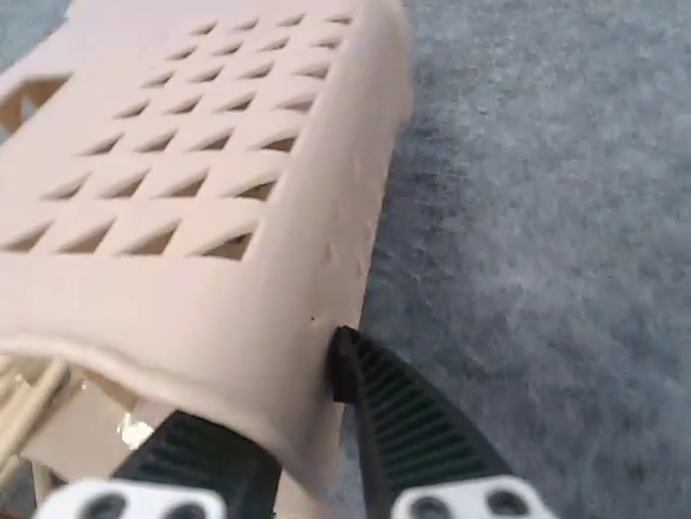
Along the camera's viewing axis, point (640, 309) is 0.177 meters out.
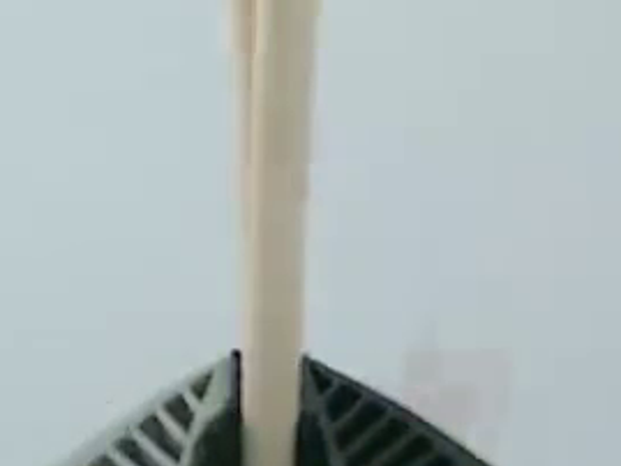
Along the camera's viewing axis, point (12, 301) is 0.381 meters out.
